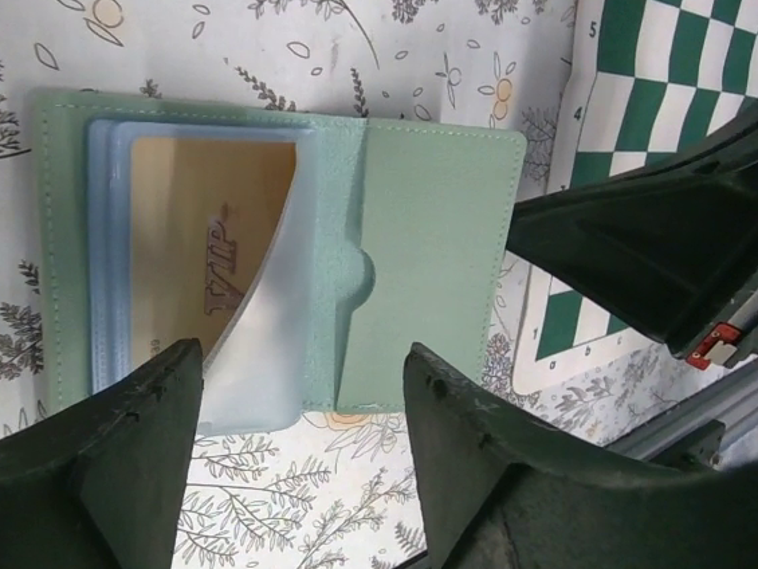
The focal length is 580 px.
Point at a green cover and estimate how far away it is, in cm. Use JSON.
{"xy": [416, 177], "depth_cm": 18.9}
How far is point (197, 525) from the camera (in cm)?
20.6
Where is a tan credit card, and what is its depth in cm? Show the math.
Location: (207, 181)
Endpoints: (213, 140), (213, 345)
Span in the image = 345 - 140 = 205 px
Real span ≈ 5.9 cm
Depth = focal length × real span / span in the image = 580 × 5.9 / 205 = 16.7 cm
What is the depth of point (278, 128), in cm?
16.8
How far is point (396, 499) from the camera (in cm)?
27.4
